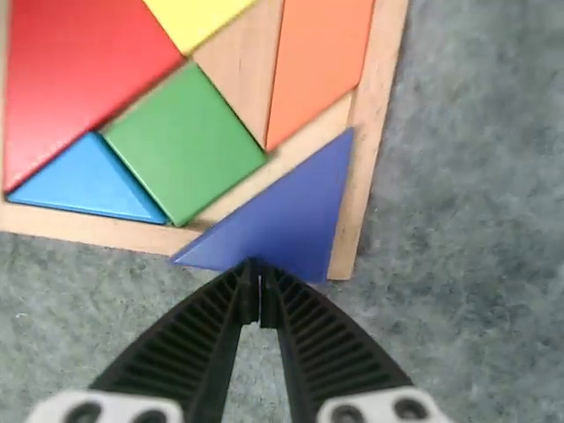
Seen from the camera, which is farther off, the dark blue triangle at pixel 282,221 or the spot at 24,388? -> It would be the spot at 24,388.
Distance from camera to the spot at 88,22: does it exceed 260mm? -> no
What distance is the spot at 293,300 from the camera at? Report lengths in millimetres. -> I'd say 107mm.
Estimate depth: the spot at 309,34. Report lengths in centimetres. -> Depth: 11.7cm.
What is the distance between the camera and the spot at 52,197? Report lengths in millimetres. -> Roughly 124mm from the viewpoint.
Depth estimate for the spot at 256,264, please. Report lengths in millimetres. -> Depth: 128mm.
